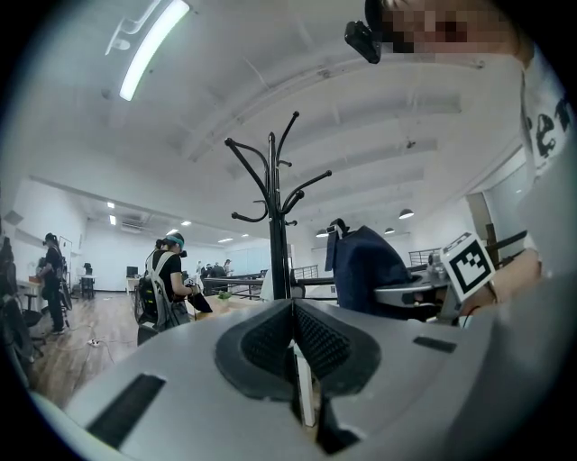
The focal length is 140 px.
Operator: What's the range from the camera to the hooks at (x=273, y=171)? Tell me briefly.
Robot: The hooks at (x=273, y=171) has a depth from the camera of 0.45 meters.
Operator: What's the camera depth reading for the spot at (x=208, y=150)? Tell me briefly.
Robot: From the lens, the spot at (x=208, y=150) is about 2.24 meters away.
